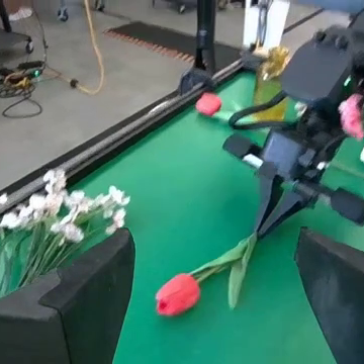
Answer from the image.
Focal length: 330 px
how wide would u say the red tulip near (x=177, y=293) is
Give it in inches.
1.3 inches.
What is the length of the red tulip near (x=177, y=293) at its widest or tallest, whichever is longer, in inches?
2.0 inches.
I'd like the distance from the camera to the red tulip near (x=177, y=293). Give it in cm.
32.9 centimetres.
